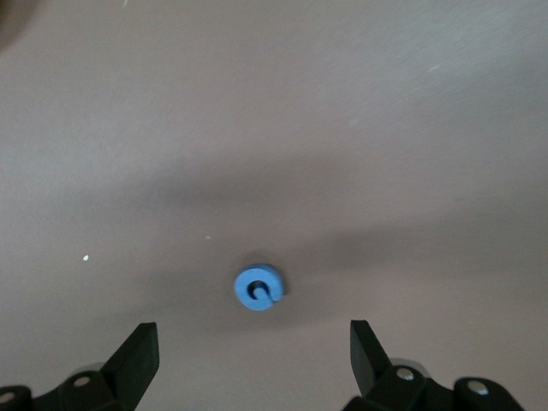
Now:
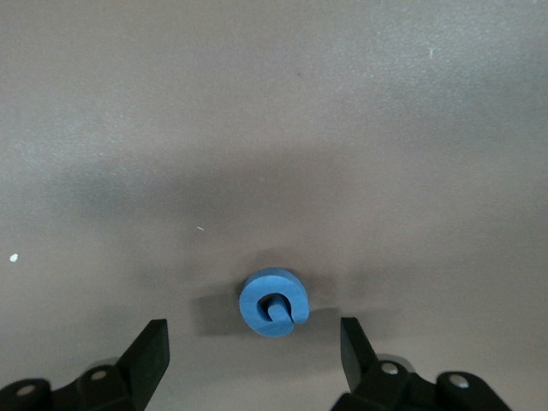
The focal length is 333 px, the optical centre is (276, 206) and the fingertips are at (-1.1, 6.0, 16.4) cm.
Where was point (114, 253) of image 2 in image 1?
[149, 254]
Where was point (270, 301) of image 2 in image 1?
[255, 286]
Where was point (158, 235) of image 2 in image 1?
[180, 237]
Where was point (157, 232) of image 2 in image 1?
[178, 237]
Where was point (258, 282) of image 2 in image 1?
[246, 273]
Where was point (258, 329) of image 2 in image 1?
[248, 305]
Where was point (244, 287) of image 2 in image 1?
[237, 276]
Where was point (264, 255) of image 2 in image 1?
[257, 250]
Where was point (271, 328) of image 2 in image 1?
[257, 304]
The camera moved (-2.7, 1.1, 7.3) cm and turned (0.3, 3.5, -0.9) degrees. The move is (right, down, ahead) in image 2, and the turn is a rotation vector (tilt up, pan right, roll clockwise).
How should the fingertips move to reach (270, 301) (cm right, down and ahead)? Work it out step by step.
Match in image 1: (255, 286)
Lens distortion: small
With the camera's turn undone = (255, 286) rotated by (-0.3, -3.5, 0.9) degrees = (233, 288)
Disparity in x = 233 − 270 = -37 px
Pixels from centre = 233 − 276 = -43 px
Depth = (focal length × move right − pixels from centre × move ahead) / disparity = (333 × (-2.7) − (-43) × 7.3) / (-37) = (-899.1 − (-313.9)) / (-37) = -585.2 / (-37) = 15.8 cm
Right of the camera = (x − centre x) × depth / focal length = (270 − 276) × 15.8 / 333 = -0.3 cm
Down from the camera = (y − centre y) × depth / focal length = (301 − 206) × 15.8 / 333 = 4.5 cm
Offset = (right, down, depth) − fingertips = (-0.3, 4.5, 15.8) − (-1.1, 6.0, 16.4) = (0.8, -1.5, -0.6) cm
Would closing now pinch that exact spot? maybe
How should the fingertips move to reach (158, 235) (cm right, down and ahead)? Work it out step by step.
Match in image 1: (180, 237)
Lens distortion: small
With the camera's turn undone = (180, 237) rotated by (-0.3, -3.5, 0.9) degrees = (157, 238)
Disparity in y = 238 − 235 = 3 px, too small to triangulate
Estimated depth ≈ 15.7 cm
Right of the camera = (x − centre x) × depth / focal length = (158 − 276) × 15.7 / 333 = -5.6 cm
Down from the camera = (y − centre y) × depth / focal length = (235 − 206) × 15.7 / 333 = 1.4 cm
Offset = (right, down, depth) − fingertips = (-5.6, 1.4, 15.7) − (-1.1, 6.0, 16.4) = (-4.5, -4.6, -0.7) cm
Would closing now pinch that exact spot? no
